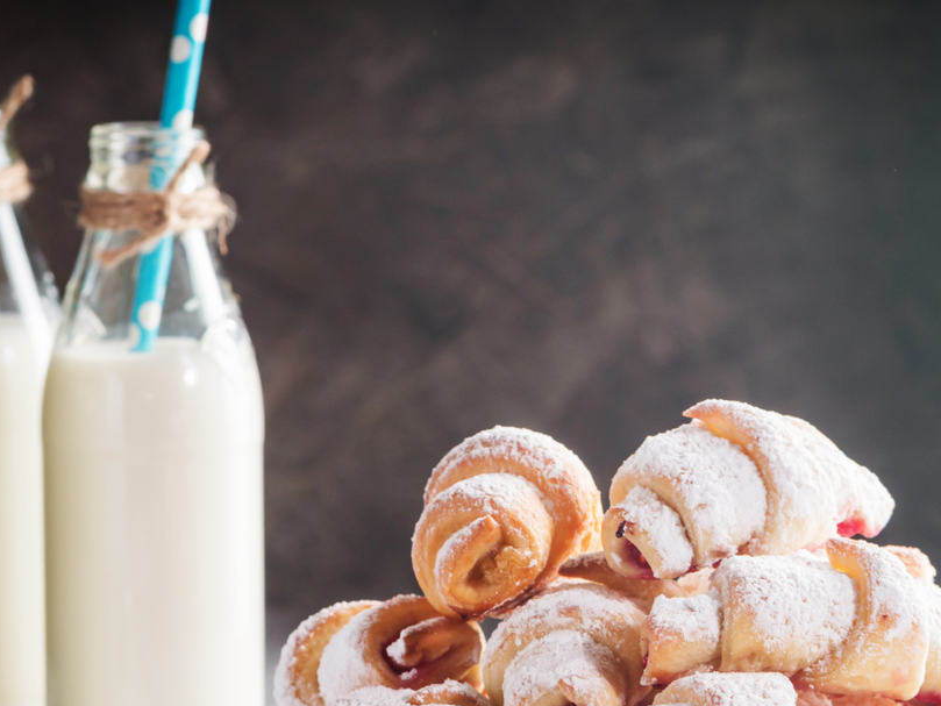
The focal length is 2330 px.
- How much jaw opening does the rugelach pastry @ x=735, y=493 require in millimetres? Answer in JSON.
- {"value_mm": 41}
- How long is the rugelach pastry @ x=735, y=493 at its longest point in millimetres? Answer in JSON.
- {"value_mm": 72}
- Tell me the distance between the camera and the rugelach pastry @ x=735, y=493. I need it in millimetres. Answer in JSON.
- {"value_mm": 618}
